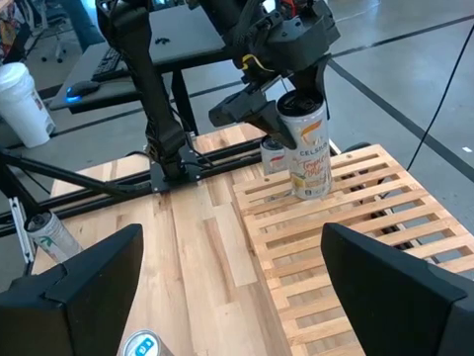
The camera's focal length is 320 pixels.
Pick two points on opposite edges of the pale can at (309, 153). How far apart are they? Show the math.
True size ≈ 15.3 cm
Edge pixels: (298, 91), (317, 198)
Apparent size = sqrt((317 - 298)^2 + (198 - 91)^2) = 109 px
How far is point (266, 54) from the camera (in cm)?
34.5
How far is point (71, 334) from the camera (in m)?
0.061
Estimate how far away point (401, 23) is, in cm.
311.1
